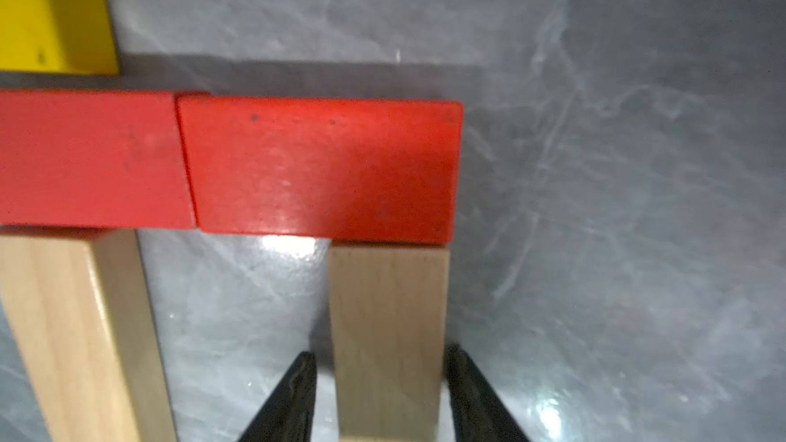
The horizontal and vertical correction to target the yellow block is 71 millimeters to the left and 92 millimeters up.
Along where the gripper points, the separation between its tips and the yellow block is 6 millimeters.
